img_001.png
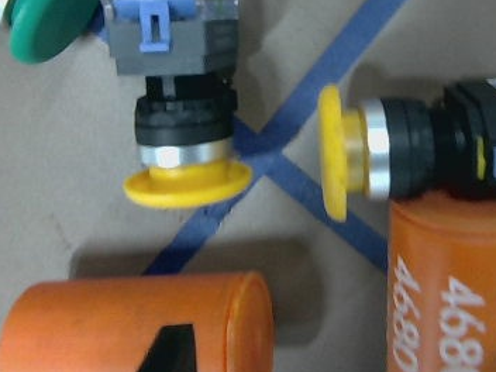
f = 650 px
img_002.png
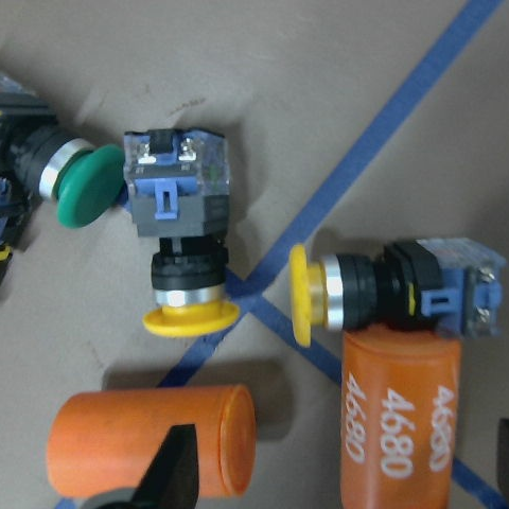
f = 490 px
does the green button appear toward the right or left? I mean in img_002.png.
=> left
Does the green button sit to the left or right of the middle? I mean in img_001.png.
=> left
